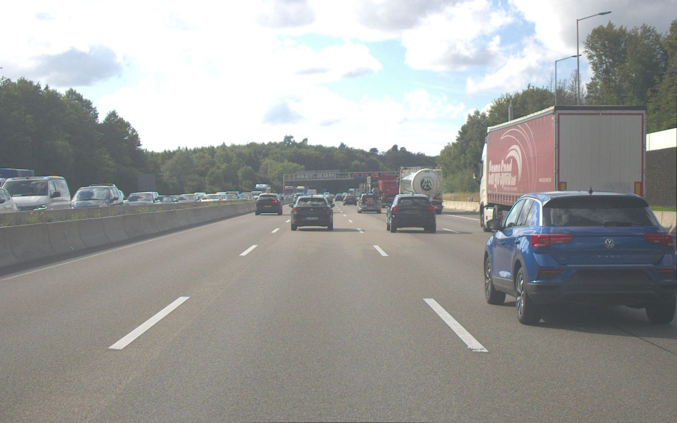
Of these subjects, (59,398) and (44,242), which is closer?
(59,398)

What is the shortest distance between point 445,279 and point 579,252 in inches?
366

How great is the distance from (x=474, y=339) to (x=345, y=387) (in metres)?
3.25

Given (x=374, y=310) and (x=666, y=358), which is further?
(x=374, y=310)

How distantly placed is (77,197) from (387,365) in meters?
33.6

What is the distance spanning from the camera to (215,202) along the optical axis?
67.9 m

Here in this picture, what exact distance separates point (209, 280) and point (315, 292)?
3.04 m

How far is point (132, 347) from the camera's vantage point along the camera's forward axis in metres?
11.9

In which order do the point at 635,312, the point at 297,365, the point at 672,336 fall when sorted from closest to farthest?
the point at 297,365 < the point at 635,312 < the point at 672,336

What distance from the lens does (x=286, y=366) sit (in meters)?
10.6

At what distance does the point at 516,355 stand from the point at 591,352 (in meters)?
0.84

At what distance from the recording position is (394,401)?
8.95m

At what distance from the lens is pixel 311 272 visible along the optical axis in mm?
23185

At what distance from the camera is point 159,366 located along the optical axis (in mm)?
10667

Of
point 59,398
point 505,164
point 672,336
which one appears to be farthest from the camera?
point 505,164

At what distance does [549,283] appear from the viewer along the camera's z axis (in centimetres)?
1280

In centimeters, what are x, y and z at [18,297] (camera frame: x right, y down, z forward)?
(-458, 129, 1742)

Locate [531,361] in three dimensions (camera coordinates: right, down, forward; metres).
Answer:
(1.77, 1.39, 10.96)

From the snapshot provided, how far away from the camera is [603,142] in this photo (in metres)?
32.3

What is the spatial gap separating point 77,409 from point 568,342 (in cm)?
581

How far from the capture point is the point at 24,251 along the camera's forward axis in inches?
975

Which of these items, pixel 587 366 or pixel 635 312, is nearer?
pixel 587 366

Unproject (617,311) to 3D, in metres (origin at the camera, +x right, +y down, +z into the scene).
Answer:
(2.81, 1.04, 12.07)
